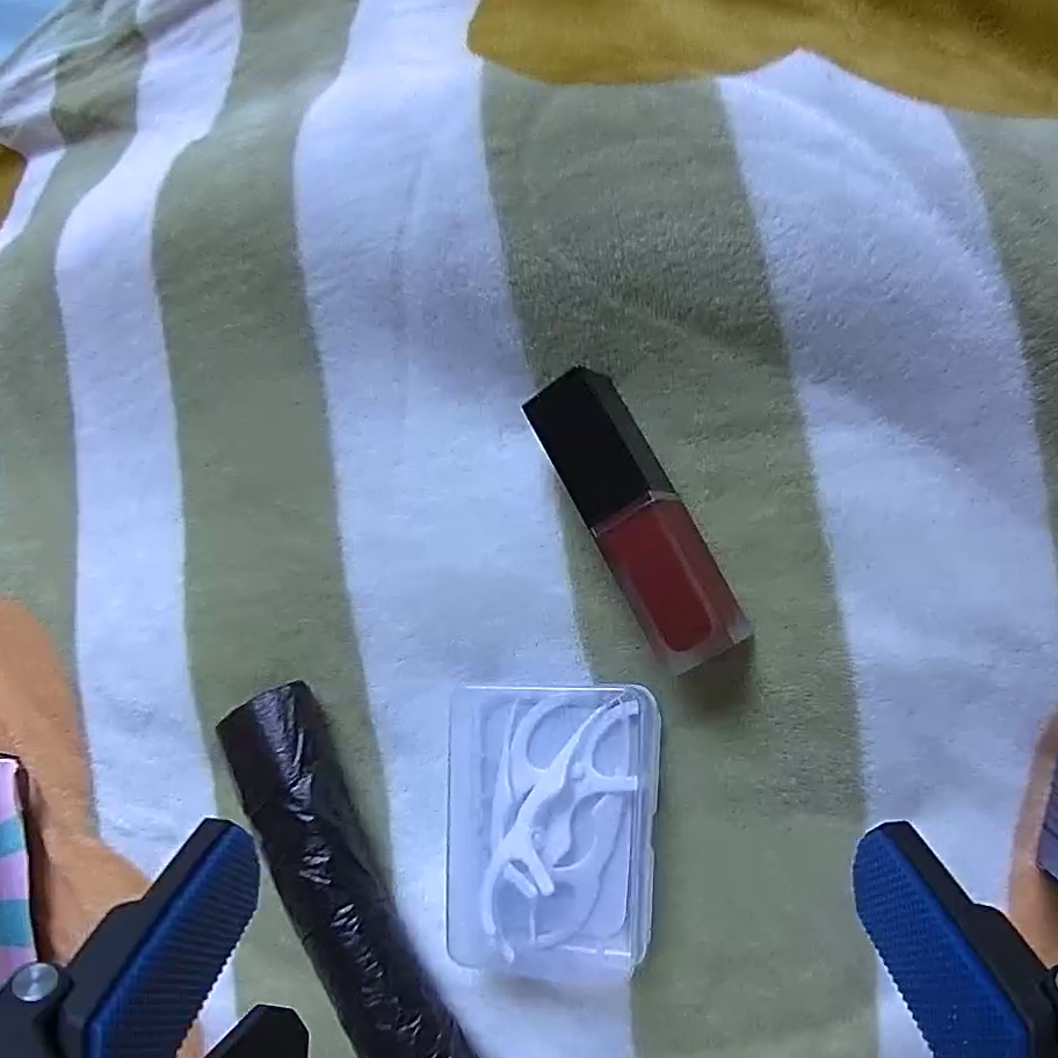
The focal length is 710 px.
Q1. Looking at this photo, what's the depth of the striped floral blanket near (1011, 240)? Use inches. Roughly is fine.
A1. 6in

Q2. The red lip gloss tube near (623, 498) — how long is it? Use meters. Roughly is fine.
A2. 0.08m

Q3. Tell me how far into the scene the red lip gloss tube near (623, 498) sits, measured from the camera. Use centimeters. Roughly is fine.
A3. 18cm

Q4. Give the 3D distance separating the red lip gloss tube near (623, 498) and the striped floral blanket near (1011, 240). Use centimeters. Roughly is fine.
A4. 13cm

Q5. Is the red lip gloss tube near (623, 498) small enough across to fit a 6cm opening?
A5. yep

